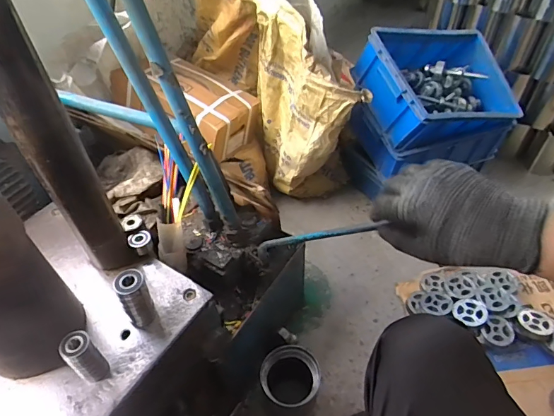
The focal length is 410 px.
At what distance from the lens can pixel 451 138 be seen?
113.9cm

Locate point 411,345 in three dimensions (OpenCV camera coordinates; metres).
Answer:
(0.172, 0.175, 0.512)

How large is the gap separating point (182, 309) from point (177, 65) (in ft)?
2.986

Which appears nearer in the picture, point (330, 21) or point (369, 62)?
point (369, 62)

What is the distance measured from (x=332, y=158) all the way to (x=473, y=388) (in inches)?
38.83

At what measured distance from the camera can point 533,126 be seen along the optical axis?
1451 millimetres

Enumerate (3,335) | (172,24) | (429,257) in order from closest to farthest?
(429,257), (3,335), (172,24)

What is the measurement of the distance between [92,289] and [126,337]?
4.20 inches

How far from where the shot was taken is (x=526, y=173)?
1.552 m

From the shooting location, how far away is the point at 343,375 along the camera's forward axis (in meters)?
0.989

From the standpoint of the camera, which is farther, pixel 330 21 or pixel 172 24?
pixel 330 21

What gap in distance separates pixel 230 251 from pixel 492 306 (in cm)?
70.2

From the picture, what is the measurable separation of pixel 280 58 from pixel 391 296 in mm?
717

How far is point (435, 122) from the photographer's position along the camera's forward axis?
103.6cm

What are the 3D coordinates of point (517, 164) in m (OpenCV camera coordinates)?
(0.924, -0.168, 1.540)

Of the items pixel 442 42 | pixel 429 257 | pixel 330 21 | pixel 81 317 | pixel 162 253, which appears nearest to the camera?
pixel 429 257

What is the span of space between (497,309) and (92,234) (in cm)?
95.8

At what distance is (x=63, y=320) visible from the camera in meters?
0.549

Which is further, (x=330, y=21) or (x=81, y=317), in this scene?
(x=330, y=21)

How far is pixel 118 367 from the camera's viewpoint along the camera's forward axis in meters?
0.556

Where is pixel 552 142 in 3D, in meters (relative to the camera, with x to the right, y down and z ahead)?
(0.974, -0.232, 1.417)

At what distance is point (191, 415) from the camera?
0.868m

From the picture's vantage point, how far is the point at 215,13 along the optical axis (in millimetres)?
1196
